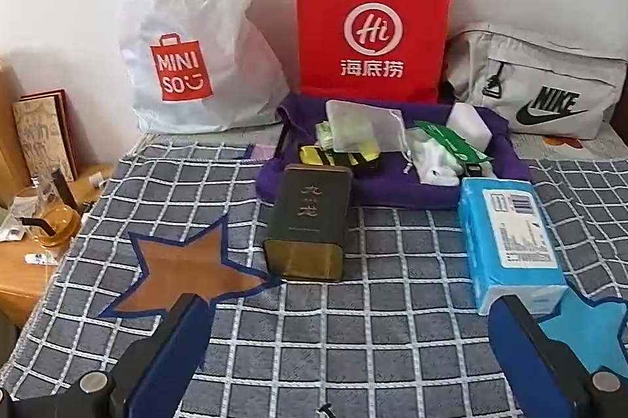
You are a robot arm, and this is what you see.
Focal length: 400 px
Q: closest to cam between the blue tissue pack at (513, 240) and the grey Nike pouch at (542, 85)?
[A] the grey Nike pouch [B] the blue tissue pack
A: [B]
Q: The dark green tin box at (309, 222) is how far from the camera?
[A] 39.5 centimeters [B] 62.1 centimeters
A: [A]
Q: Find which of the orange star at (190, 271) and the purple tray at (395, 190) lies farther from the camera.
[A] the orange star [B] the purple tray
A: [B]
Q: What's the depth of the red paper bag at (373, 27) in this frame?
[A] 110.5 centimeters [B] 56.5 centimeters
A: [B]
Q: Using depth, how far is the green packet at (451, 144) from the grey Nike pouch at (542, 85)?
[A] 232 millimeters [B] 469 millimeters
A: [A]
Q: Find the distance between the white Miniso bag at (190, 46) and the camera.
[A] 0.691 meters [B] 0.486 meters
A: [B]
